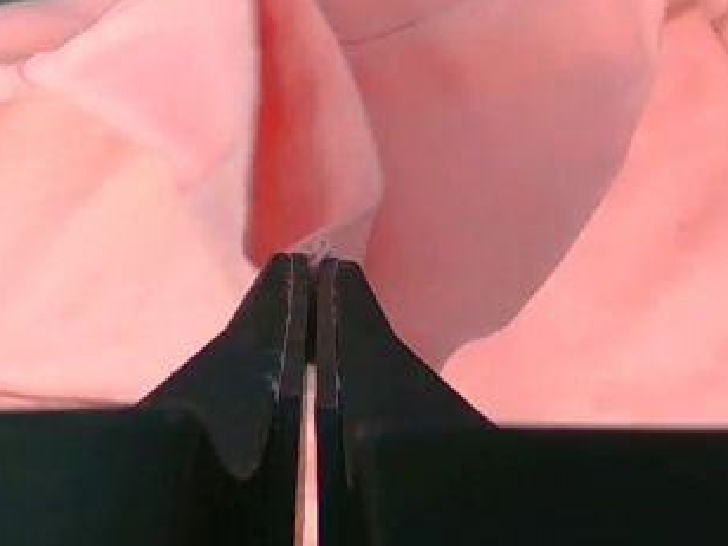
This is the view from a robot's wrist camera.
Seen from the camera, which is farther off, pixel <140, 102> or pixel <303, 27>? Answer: pixel <140, 102>
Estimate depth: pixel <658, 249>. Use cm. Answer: 28.7 cm
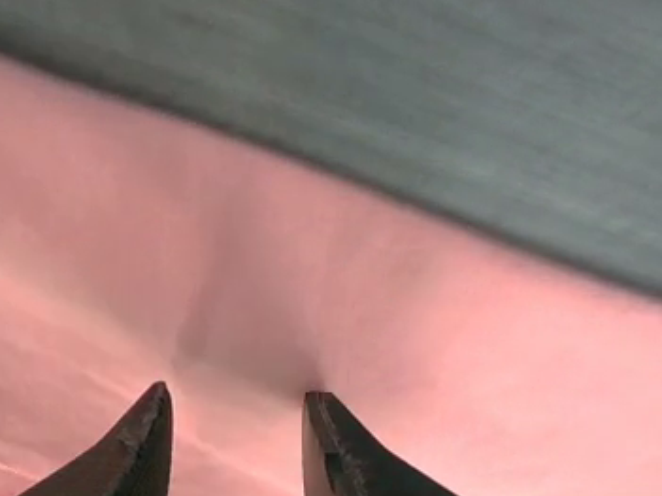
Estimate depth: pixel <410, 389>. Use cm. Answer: 17.1 cm
